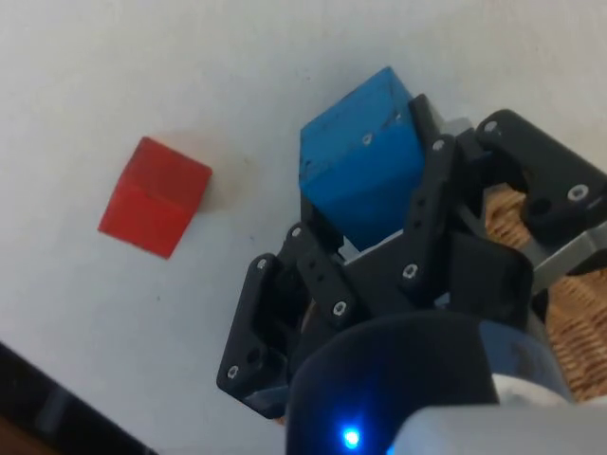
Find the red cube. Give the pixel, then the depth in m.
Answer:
(155, 196), 0.347 m

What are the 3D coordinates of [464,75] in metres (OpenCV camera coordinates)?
(0.090, -0.092, 0.329)

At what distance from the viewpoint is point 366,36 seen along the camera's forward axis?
0.319 metres

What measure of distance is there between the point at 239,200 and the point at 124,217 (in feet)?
0.268

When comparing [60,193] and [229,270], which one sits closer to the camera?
[60,193]

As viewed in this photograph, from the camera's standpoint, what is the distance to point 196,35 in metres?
0.327

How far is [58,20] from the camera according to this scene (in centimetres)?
32.9

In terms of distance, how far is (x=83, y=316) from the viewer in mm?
510

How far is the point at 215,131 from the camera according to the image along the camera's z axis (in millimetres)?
369

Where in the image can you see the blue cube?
[361,168]

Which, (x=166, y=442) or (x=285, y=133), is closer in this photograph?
(x=285, y=133)

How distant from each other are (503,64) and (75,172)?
0.285m

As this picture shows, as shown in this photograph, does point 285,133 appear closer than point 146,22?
No

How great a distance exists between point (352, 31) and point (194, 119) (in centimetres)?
11.3

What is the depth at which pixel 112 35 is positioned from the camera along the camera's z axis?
0.332 m

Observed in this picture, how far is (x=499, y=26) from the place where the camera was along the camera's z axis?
12.14 inches

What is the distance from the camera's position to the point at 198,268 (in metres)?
0.456

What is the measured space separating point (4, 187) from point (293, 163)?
0.695 feet

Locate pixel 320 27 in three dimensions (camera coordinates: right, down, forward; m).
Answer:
(0.008, -0.115, 0.318)
